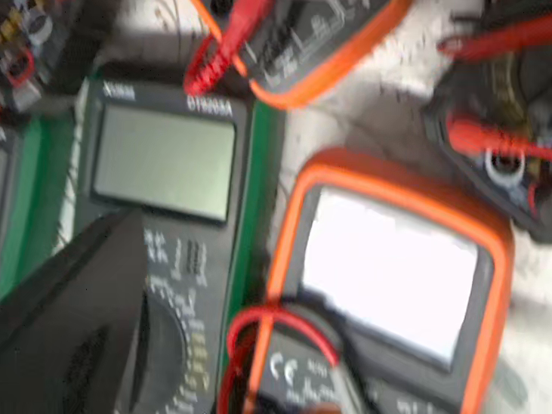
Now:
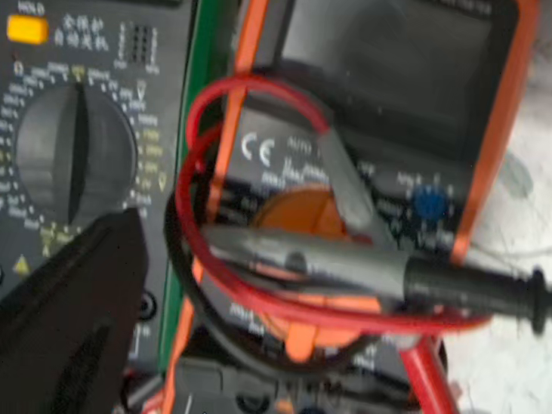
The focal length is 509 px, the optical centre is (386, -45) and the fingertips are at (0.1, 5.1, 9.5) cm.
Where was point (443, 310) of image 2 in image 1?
out of view
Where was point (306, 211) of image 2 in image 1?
out of view
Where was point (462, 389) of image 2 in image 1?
out of view
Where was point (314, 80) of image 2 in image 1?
[329, 310]
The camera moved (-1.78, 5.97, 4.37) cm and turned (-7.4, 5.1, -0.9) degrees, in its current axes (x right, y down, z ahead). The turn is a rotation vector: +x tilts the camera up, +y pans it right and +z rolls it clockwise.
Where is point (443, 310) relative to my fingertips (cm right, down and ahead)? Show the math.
In image 1: out of view, so can't triangulate
Estimated depth ≈ 12.9 cm
Right of the camera ≈ 1.5 cm
Down from the camera ≈ 8.4 cm
From the fingertips = (right, down, depth) - fingertips = (1.5, 8.4, 12.9) - (0.1, 5.1, 9.5) = (1.4, 3.3, 3.4) cm
Between the fingers? no
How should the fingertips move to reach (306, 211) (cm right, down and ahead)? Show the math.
In image 1: out of view, so can't triangulate
Estimated depth ≈ 14.5 cm
Right of the camera ≈ -2.3 cm
Down from the camera ≈ 6.8 cm
From the fingertips = (right, down, depth) - fingertips = (-2.3, 6.8, 14.5) - (0.1, 5.1, 9.5) = (-2.4, 1.7, 5.0) cm
Between the fingers? no
